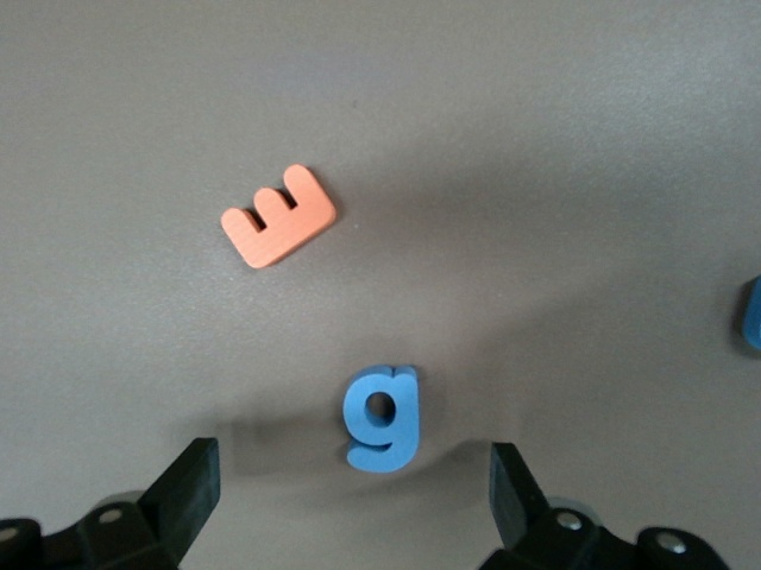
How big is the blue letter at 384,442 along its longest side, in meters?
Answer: It comes to about 0.034 meters.
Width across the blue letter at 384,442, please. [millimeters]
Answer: Something like 23 millimeters.
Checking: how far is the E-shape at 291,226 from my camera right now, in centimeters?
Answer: It's about 14.0 centimeters away.
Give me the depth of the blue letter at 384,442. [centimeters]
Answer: About 14.6 centimeters from the camera.
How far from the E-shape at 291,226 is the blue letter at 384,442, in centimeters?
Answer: Just about 7.4 centimeters.
